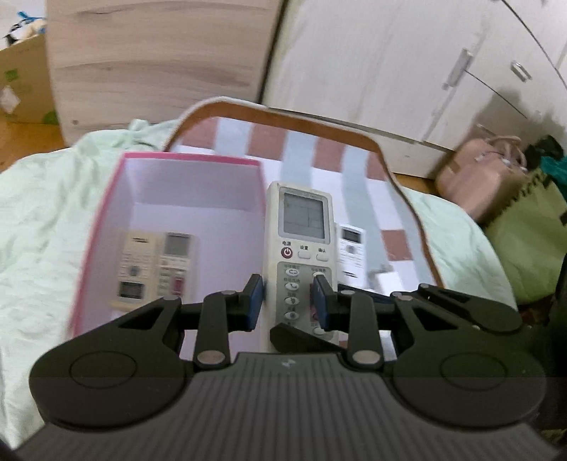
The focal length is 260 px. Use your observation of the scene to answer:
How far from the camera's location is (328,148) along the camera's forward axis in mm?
543

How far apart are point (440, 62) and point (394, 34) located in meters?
0.13

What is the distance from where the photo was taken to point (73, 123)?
0.41 meters

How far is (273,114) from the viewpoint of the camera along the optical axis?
1.565 ft

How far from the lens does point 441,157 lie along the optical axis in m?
0.64

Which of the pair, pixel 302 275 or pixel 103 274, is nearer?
pixel 302 275

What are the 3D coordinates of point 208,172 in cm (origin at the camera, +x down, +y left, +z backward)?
(-7.1, 11.4, -37.2)

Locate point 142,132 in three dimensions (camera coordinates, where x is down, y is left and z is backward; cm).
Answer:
(-16.6, 27.2, -42.9)

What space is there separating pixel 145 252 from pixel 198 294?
9.9 centimetres

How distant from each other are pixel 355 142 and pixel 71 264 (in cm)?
58.5

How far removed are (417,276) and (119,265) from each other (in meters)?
0.50

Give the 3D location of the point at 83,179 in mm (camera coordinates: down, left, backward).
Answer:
(-76, 372, -376)

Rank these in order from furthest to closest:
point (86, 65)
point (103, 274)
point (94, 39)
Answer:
1. point (86, 65)
2. point (94, 39)
3. point (103, 274)

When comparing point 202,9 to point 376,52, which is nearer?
point 202,9

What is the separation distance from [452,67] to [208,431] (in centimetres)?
62.8

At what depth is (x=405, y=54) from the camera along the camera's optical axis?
15.15 inches

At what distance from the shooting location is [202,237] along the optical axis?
0.39m

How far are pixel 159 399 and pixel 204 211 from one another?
0.40 metres

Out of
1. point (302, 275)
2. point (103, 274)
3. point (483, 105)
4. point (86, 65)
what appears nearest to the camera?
point (302, 275)

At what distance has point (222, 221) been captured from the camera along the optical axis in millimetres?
424

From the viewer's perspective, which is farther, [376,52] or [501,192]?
[501,192]

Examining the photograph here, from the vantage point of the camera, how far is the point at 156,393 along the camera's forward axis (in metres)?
0.04

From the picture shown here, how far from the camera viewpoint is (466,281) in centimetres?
47.1
